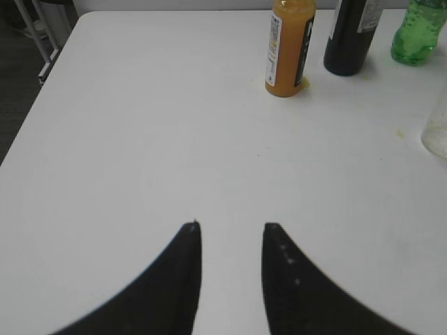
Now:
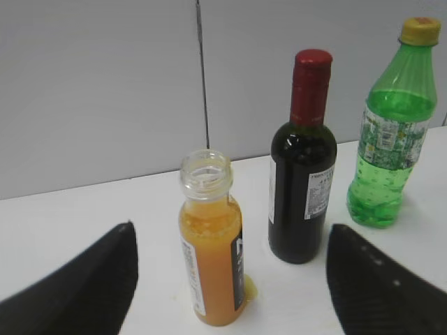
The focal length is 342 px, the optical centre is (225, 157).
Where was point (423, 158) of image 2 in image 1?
out of view
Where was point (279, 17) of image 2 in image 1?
out of view
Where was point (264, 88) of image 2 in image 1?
out of view
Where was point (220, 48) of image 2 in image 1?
out of view
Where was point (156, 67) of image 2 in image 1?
out of view
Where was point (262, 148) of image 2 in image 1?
hidden
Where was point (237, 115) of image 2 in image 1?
out of view
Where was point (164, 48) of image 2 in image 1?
out of view
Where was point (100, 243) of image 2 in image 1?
on the gripper
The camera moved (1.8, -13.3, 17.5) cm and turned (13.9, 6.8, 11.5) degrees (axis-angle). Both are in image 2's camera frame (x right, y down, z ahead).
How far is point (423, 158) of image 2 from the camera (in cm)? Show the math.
In image 1: out of view, so can't triangulate
Depth by eye ≈ 51.1 cm
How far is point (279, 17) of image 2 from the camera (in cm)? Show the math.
In image 1: out of view, so can't triangulate
Depth by eye ≈ 41.3 cm
